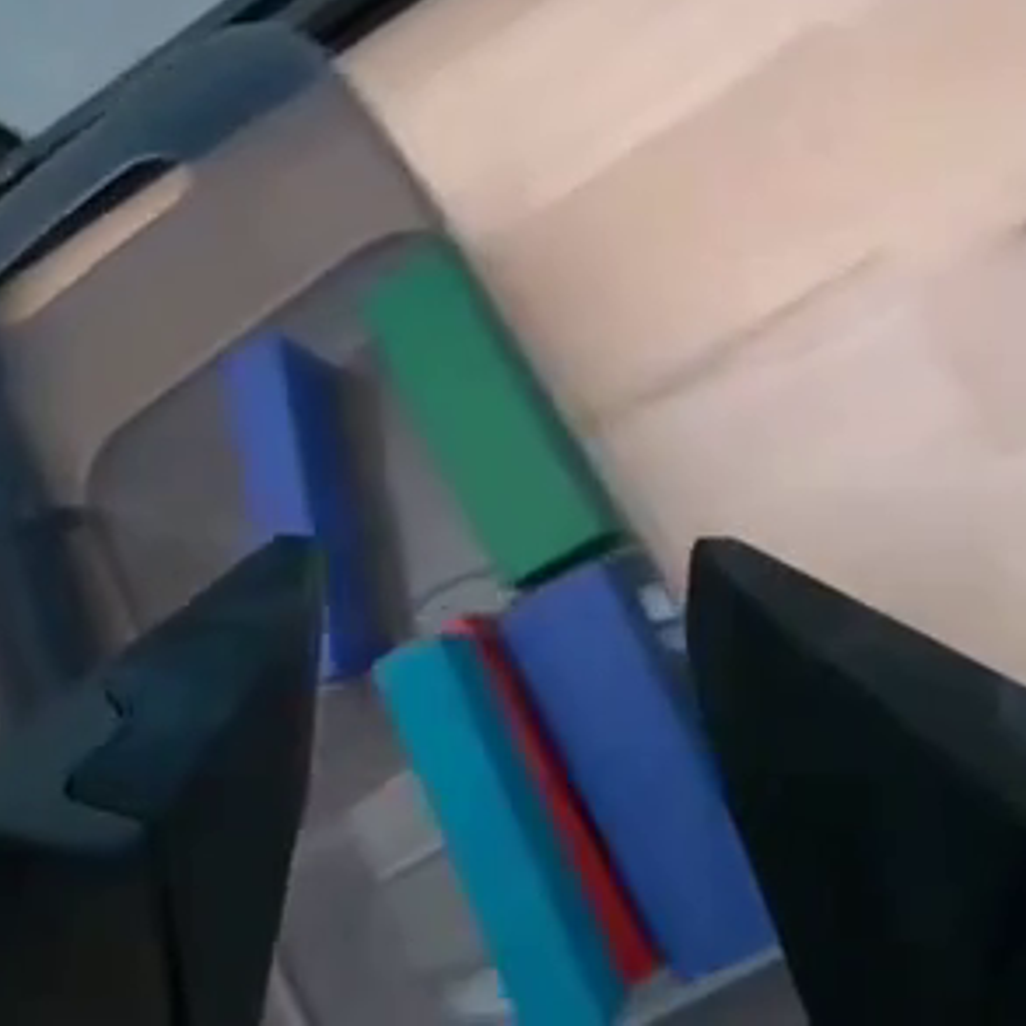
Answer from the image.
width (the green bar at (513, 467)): 2.7 cm
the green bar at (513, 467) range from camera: 22.7 cm
